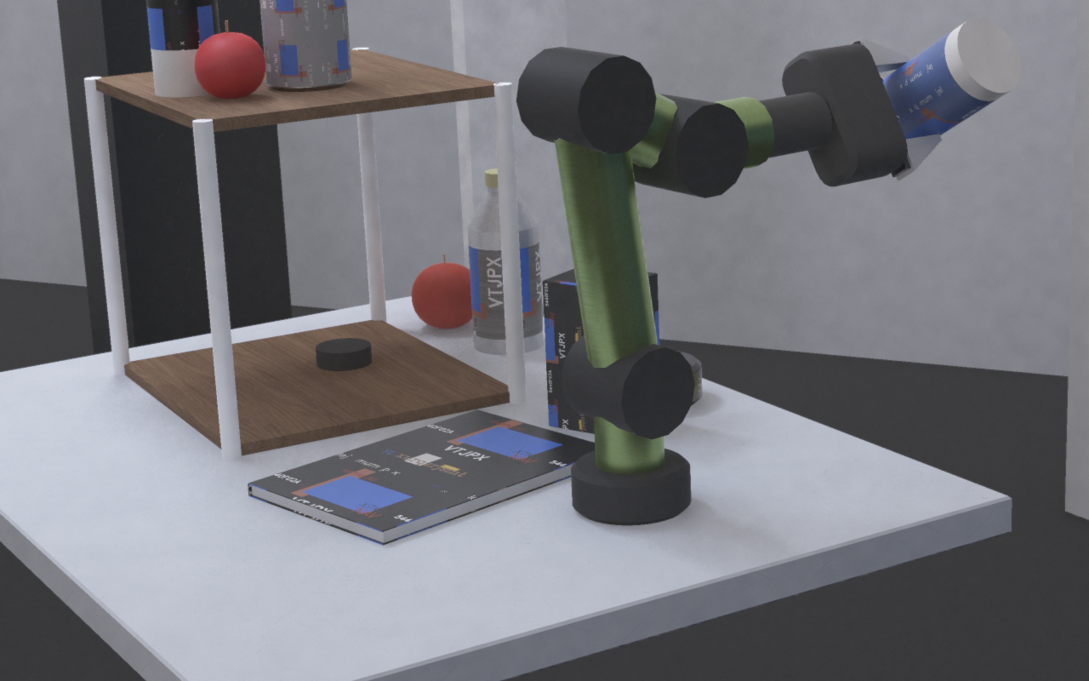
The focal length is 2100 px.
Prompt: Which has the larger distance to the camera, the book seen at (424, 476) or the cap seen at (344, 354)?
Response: Looks like the cap.

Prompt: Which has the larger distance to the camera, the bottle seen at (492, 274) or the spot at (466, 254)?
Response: Looks like the spot at (466, 254).

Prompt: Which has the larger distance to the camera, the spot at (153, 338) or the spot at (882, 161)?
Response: Looks like the spot at (153, 338).

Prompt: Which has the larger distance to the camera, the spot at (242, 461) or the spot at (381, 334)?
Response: Looks like the spot at (381, 334).

